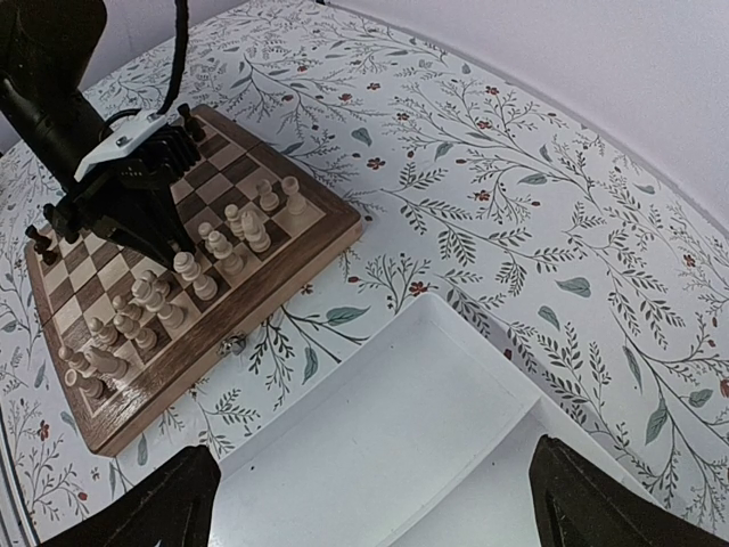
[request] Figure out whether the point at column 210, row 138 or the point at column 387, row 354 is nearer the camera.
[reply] the point at column 387, row 354
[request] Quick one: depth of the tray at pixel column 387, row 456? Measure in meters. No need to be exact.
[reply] 0.23 meters
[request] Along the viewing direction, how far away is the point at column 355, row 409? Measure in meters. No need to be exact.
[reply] 0.25 meters
